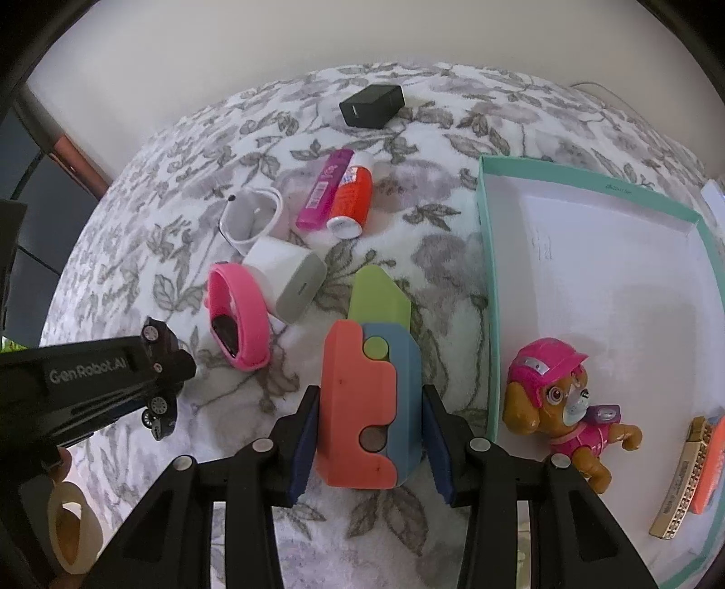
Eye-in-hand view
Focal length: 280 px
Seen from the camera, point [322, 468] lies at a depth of 9.8 cm.
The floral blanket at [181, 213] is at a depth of 24.6 cm.
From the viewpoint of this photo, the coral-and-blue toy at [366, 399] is 10.6 cm away.
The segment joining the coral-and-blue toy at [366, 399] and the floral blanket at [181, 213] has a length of 29.2 cm.
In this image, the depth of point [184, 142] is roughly 35.1 cm.
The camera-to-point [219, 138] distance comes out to 30.4 cm.
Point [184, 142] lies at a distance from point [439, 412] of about 56.8 cm.
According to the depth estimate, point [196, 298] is 19.4 cm from the camera.
